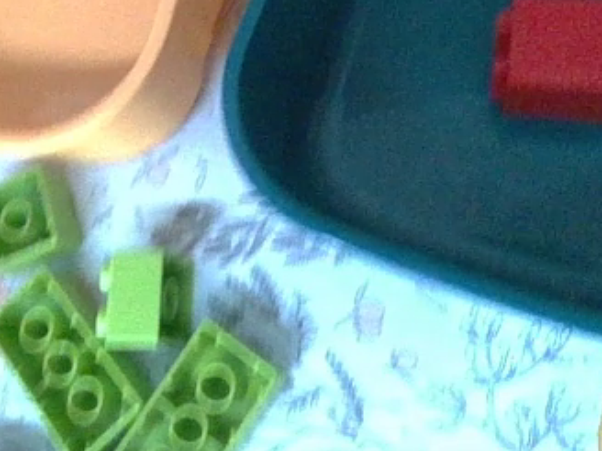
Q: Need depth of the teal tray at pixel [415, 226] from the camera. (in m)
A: Around 0.257 m
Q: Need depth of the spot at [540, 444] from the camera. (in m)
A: Around 0.240 m
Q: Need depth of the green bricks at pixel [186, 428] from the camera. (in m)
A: Around 0.247 m
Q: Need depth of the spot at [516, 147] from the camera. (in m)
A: Around 0.255 m
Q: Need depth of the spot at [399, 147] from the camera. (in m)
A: Around 0.263 m
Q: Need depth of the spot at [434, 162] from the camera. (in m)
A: Around 0.260 m
